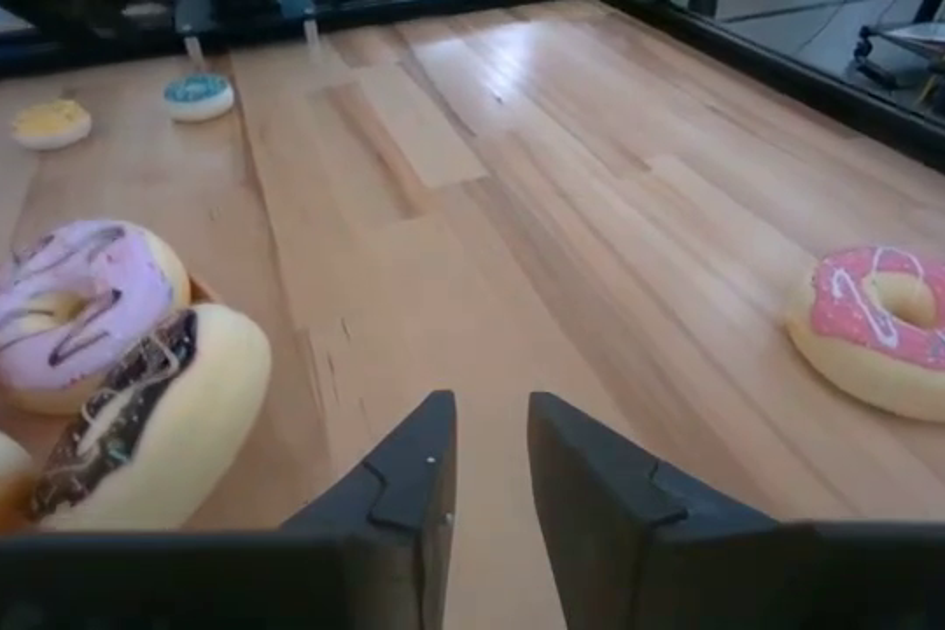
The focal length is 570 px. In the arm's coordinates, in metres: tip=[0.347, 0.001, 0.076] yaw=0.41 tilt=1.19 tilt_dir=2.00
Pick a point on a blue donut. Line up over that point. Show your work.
Blue donut: pixel (198, 93)
Where the gripper would land: (492, 607)
Gap right in the picture ≈ -0.196 m
Gap up in the picture ≈ 0.348 m
Picture right, in the arm's axes = (cos(yaw), sin(yaw)) = (cos(0.41), sin(0.41)) = (0.917, 0.399)
Picture up, in the arm's axes = (-sin(yaw), cos(yaw)) = (-0.399, 0.917)
Move = gap right × picture right + gap up × picture up = -0.196 × (0.917, 0.399) + 0.348 × (-0.399, 0.917) = (-0.319, 0.241) m
New position = tip + move = (0.347, 0.001) + (-0.319, 0.241) = (0.028, 0.242) m
Length of the move = √((-0.319)² + 0.241²) = 0.400 m
Lined up already (within 0.02 m)? 0.400 ≥ 0.02, so no
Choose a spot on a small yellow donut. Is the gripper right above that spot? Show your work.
Small yellow donut: pixel (53, 121)
Where the gripper would land: (492, 607)
Gap right in the picture ≈ -0.283 m
Gap up in the picture ≈ 0.307 m
Picture right, in the arm's axes = (cos(yaw), sin(yaw)) = (cos(0.41), sin(0.41)) = (0.917, 0.399)
Picture up, in the arm's axes = (-sin(yaw), cos(yaw)) = (-0.399, 0.917)
Move = gap right × picture right + gap up × picture up = -0.283 × (0.917, 0.399) + 0.307 × (-0.399, 0.917) = (-0.382, 0.169) m
New position = tip + move = (0.347, 0.001) + (-0.382, 0.169) = (-0.035, 0.170) m
Length of the move = √((-0.382)² + 0.169²) = 0.418 m
Lined up (within 0.02 m)? 0.418 ≥ 0.02, so no
